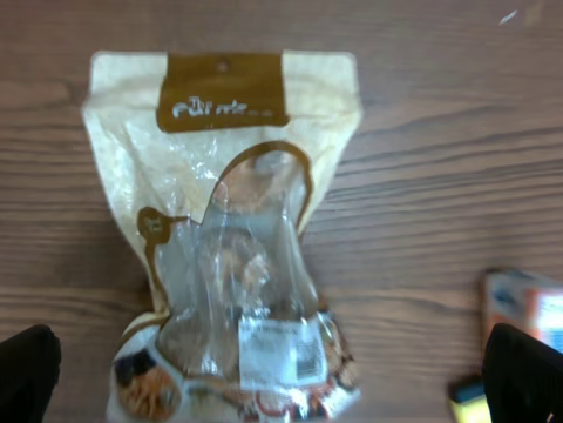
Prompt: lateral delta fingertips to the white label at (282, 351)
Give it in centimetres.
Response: Roughly 1.2 cm to the right for the white label at (282, 351).

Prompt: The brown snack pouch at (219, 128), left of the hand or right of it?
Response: left

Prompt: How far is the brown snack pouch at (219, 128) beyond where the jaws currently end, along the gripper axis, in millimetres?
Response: About 148 mm along the axis.

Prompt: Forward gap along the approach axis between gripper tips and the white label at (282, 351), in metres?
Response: 0.083 m more.

